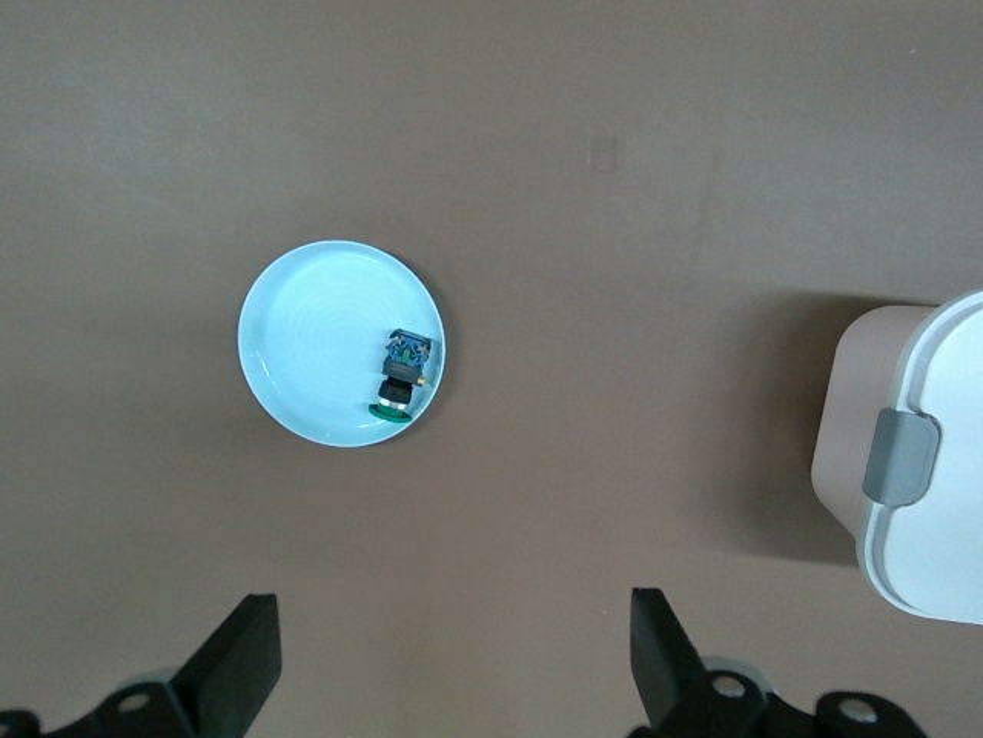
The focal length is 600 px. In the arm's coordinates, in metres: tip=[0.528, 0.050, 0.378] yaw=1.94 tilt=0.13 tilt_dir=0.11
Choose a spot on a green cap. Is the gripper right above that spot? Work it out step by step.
Green cap: pixel (403, 374)
Where the gripper would land: (499, 353)
Error right in the picture ~ -0.082 m
Error up in the picture ~ -0.011 m
Picture right, in the arm's axes = (cos(yaw), sin(yaw)) = (cos(1.94), sin(1.94)) = (-0.361, 0.933)
Picture up, in the arm's axes = (-sin(yaw), cos(yaw)) = (-0.933, -0.361)
Move = error right * picture right + error up * picture up = -0.082 * (-0.361, 0.933) + (-0.011) * (-0.933, -0.361) = (0.040, -0.073) m
New position = tip + move = (0.528, 0.050) + (0.040, -0.073) = (0.568, -0.023) m
Length of the move = sqrt(0.040**2 + (-0.073)**2) = 0.083 m
Lined up (within 0.02 m)? 0.083 >= 0.02, so no
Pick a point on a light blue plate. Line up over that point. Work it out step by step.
Light blue plate: pixel (301, 348)
Where the gripper would land: (499, 353)
Error right in the picture ~ -0.178 m
Error up in the picture ~ 0.008 m
Picture right, in the arm's axes = (cos(yaw), sin(yaw)) = (cos(1.94), sin(1.94)) = (-0.361, 0.933)
Picture up, in the arm's axes = (-sin(yaw), cos(yaw)) = (-0.933, -0.361)
Move = error right * picture right + error up * picture up = -0.178 * (-0.361, 0.933) + 0.008 * (-0.933, -0.361) = (0.057, -0.169) m
New position = tip + move = (0.528, 0.050) + (0.057, -0.169) = (0.585, -0.119) m
Length of the move = sqrt(0.057**2 + (-0.169)**2) = 0.178 m
Already lined up (within 0.02 m)? 0.178 >= 0.02, so no
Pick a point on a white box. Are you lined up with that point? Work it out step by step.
White box: pixel (931, 460)
Where the gripper would land: (499, 353)
Error right in the picture ~ 0.288 m
Error up in the picture ~ -0.047 m
Picture right, in the arm's axes = (cos(yaw), sin(yaw)) = (cos(1.94), sin(1.94)) = (-0.361, 0.933)
Picture up, in the arm's axes = (-sin(yaw), cos(yaw)) = (-0.933, -0.361)
Move = error right * picture right + error up * picture up = 0.288 * (-0.361, 0.933) + (-0.047) * (-0.933, -0.361) = (-0.060, 0.286) m
New position = tip + move = (0.528, 0.050) + (-0.060, 0.286) = (0.468, 0.336) m
Length of the move = sqrt((-0.060)**2 + 0.286**2) = 0.292 m
Lined up (within 0.02 m)? 0.292 >= 0.02, so no
